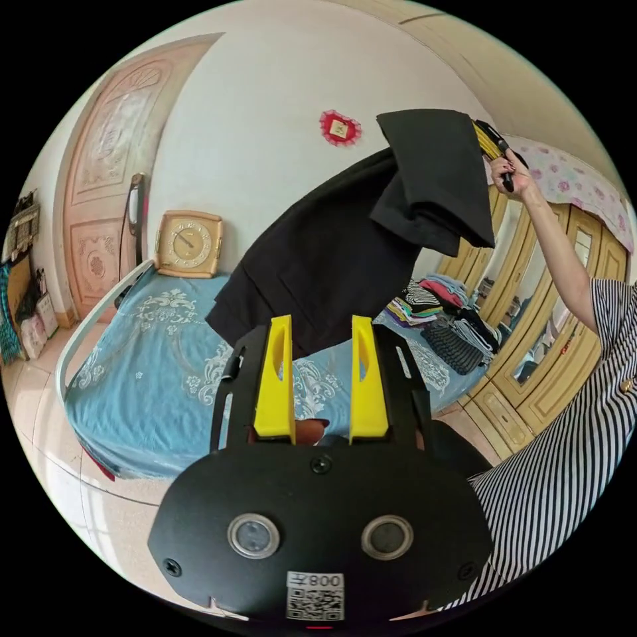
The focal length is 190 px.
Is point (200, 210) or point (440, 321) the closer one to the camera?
point (200, 210)

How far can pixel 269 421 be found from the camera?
6.4cm

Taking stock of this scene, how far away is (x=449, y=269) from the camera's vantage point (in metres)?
1.447

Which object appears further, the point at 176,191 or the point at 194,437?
the point at 176,191

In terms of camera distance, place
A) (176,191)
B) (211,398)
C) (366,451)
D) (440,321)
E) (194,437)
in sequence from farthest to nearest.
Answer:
(440,321) → (176,191) → (211,398) → (194,437) → (366,451)

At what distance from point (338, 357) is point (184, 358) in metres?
0.507

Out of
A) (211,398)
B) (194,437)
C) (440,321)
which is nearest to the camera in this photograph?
(194,437)

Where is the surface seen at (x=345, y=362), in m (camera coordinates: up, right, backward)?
(-0.137, 0.086, -0.650)

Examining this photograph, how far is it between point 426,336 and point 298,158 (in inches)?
48.75

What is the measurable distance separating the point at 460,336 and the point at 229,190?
5.311 ft

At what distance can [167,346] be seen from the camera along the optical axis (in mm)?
451

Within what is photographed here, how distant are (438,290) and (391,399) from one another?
56.54 inches

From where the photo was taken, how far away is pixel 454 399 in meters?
0.853

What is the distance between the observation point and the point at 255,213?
863 millimetres

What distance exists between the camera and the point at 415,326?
1113 millimetres

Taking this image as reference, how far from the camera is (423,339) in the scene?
3.335ft

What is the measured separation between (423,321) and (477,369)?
18.81 inches

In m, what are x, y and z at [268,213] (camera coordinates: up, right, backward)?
(0.595, -0.286, -0.890)

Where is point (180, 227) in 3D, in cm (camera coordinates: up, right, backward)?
(49.1, -72.1, -72.1)

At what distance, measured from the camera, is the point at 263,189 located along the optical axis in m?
0.806

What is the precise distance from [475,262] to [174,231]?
2.123 metres

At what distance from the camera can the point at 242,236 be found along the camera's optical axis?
0.906 metres

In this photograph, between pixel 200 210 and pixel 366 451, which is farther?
pixel 200 210
